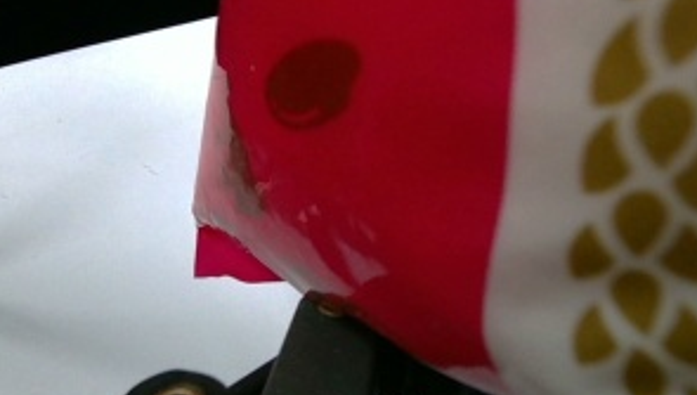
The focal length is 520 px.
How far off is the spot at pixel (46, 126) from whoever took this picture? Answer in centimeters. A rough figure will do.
Estimated at 29 cm.
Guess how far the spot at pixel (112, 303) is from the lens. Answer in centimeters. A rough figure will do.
20 cm, roughly.
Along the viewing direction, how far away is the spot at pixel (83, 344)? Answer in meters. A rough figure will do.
It's roughly 0.19 m from the lens.
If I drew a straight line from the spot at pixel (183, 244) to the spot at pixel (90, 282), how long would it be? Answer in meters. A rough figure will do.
Somewhere around 0.04 m.
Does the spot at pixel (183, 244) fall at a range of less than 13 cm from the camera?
no
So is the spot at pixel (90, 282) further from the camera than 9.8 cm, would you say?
yes
